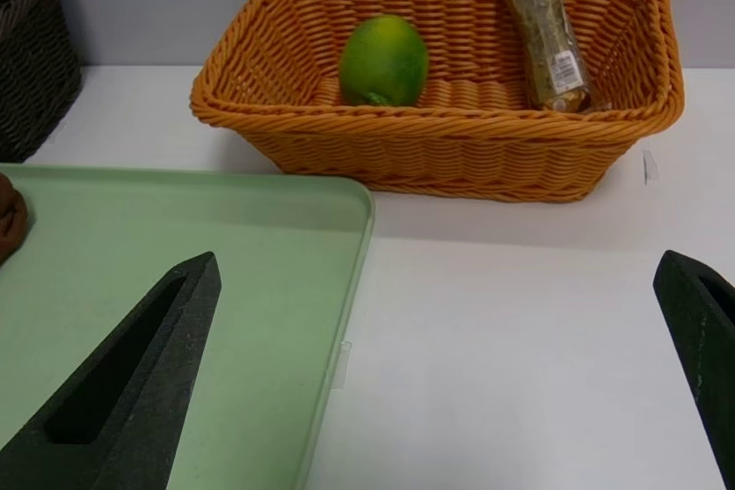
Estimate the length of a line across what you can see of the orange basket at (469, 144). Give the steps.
Physical size ≈ 29.3 cm
Edges: (193, 87), (682, 87)
Apparent size = 682 - 193 = 489 px
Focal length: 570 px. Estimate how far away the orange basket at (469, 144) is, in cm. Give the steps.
Depth = focal length * physical size / apparent size = 570 * 29.3 / 489 = 34.2 cm
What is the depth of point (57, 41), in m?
0.500
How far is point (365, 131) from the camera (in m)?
0.331
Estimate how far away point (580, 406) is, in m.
0.300
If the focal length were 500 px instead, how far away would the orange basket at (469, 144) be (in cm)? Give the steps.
Depth = focal length * physical size / apparent size = 500 * 29.3 / 489 = 30.0 cm
